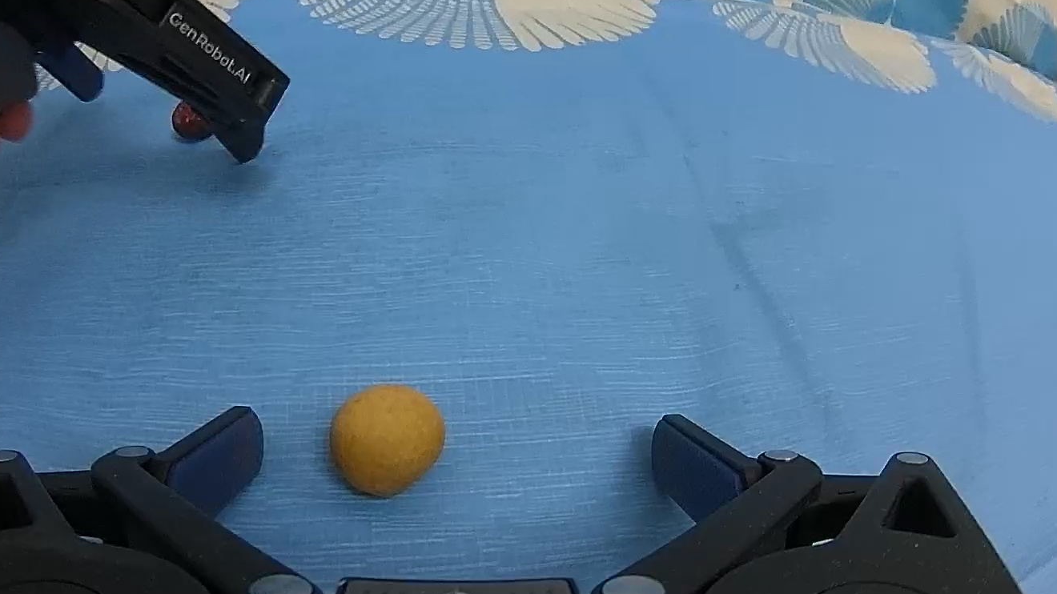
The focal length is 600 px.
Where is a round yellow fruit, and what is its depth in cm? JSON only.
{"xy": [385, 435], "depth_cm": 12.6}
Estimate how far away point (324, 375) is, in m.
0.158
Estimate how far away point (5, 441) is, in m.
0.130
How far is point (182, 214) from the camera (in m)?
0.207
